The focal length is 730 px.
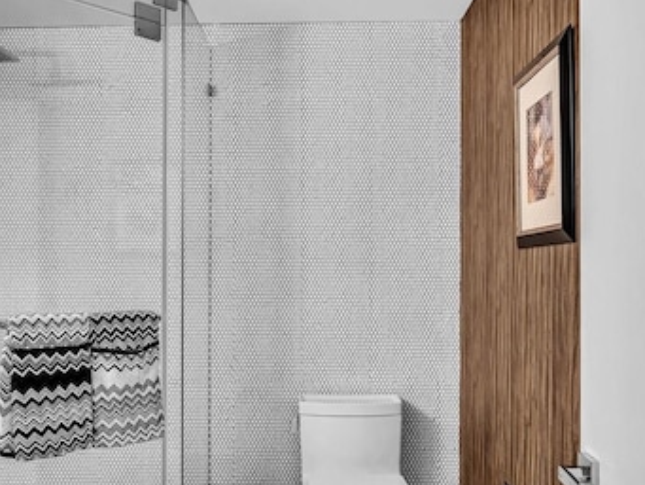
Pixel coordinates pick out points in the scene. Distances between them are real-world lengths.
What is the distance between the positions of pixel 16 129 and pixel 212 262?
1202 millimetres

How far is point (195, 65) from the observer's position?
3011 millimetres

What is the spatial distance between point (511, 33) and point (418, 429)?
5.47 ft

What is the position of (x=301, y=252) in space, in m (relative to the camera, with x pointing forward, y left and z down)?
(3.20, 0.09, 0.05)

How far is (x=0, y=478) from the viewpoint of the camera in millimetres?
2028

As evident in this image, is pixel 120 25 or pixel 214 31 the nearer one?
pixel 120 25

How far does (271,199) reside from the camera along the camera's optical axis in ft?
10.5

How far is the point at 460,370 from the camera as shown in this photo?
317cm

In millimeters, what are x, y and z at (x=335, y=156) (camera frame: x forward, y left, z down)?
(3235, -54, -368)

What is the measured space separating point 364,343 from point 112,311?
1.25m

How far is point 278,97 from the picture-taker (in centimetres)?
324

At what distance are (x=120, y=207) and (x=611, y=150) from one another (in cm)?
146

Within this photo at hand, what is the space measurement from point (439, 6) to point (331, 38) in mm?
475

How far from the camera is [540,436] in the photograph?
2004 mm

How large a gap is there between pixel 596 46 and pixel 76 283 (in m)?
1.55

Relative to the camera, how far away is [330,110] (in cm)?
324

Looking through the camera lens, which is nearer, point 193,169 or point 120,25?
point 120,25

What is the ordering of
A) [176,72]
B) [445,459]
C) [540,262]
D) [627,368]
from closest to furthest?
[627,368]
[540,262]
[176,72]
[445,459]

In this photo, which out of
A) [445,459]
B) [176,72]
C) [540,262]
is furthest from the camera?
[445,459]

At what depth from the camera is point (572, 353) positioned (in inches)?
69.1

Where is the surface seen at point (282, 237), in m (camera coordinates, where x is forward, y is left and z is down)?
(3.20, 0.18, -0.02)

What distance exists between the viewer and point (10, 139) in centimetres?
211

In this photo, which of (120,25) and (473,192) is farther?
(473,192)
